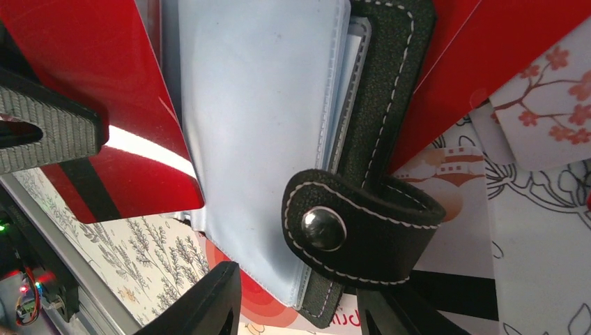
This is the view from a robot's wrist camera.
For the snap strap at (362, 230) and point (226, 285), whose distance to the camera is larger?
Point (226, 285)

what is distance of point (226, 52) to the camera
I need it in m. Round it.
0.09 m

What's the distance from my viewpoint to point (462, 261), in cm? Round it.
8 cm

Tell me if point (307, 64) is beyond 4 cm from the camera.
Yes

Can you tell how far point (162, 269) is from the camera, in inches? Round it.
7 in

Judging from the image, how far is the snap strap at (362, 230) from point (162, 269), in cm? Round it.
16 cm

